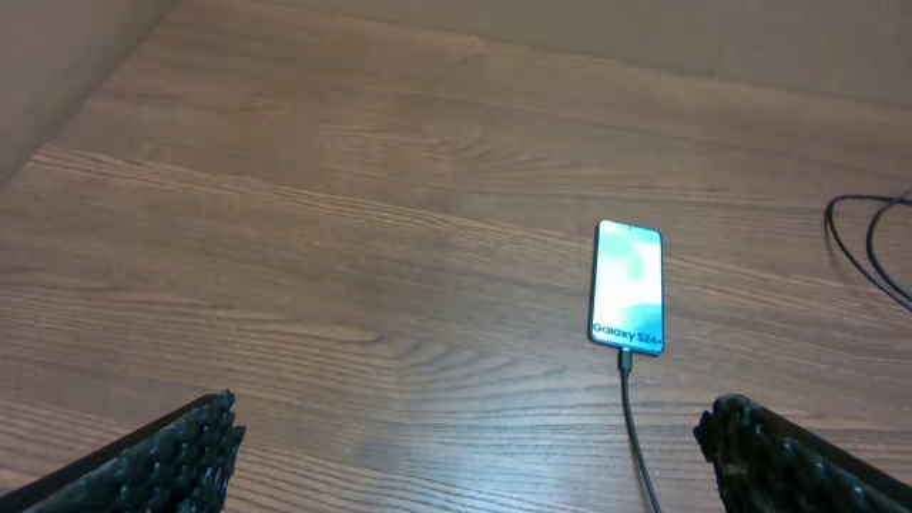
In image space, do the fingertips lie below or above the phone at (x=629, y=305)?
below
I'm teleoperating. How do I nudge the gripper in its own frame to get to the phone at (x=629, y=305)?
180mm to the right, 187mm down, 343mm forward
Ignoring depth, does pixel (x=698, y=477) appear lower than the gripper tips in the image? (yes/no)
yes
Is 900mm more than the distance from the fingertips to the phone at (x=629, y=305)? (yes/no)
yes
